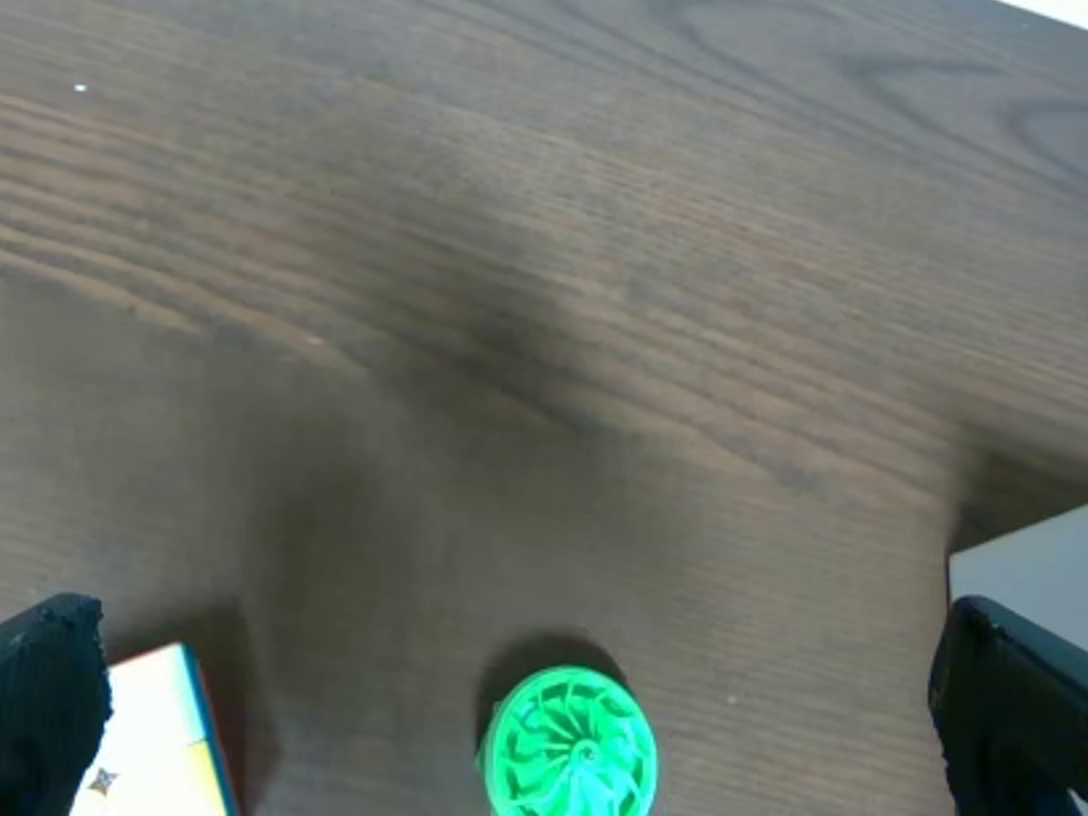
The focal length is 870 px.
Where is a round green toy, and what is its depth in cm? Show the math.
Location: (569, 745)
Edge pixels: (486, 741), (651, 741)
Span in the image = 651 - 486 = 165 px
Actual span ~ 5.0 cm
Depth = focal length * actual span / span in the image = 870 * 5.0 / 165 = 26.4 cm
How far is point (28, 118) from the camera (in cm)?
34.3
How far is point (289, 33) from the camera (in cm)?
39.3
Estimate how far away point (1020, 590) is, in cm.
29.5
